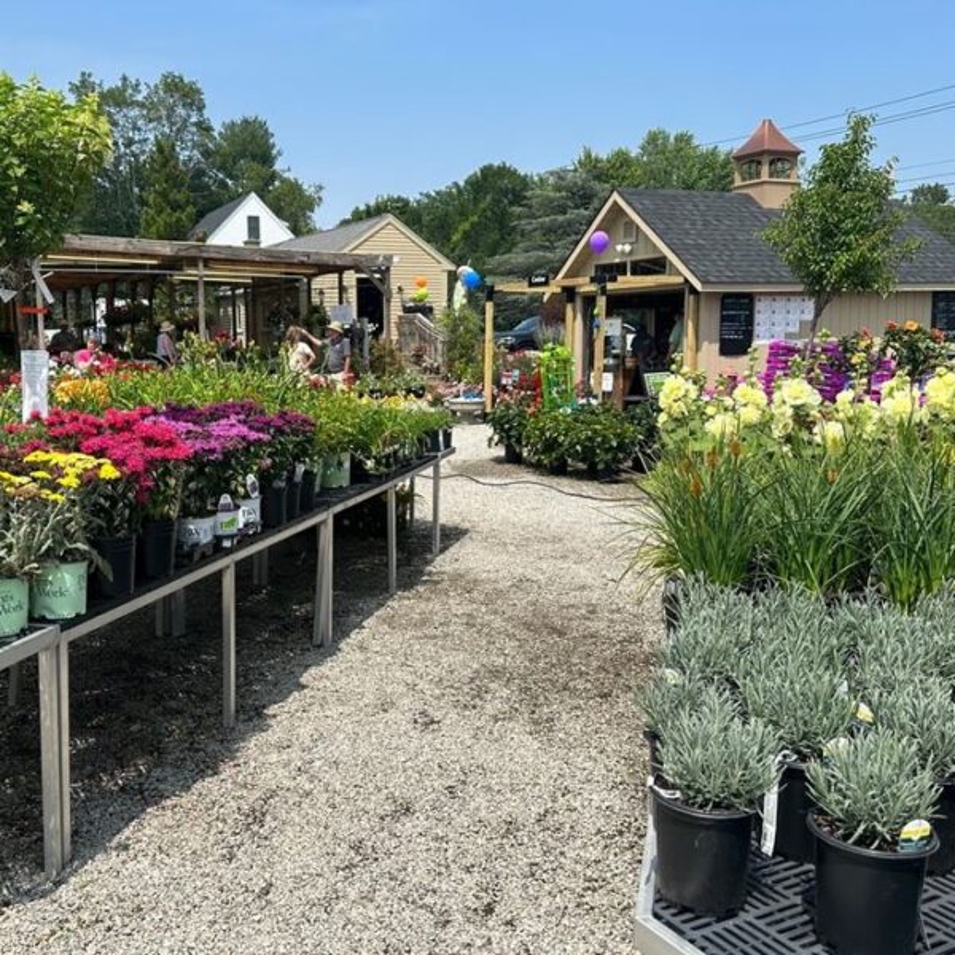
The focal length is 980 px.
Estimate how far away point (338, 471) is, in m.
5.234
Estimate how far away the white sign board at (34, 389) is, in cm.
397.1
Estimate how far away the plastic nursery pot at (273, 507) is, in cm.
421.5
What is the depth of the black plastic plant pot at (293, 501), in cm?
440.6
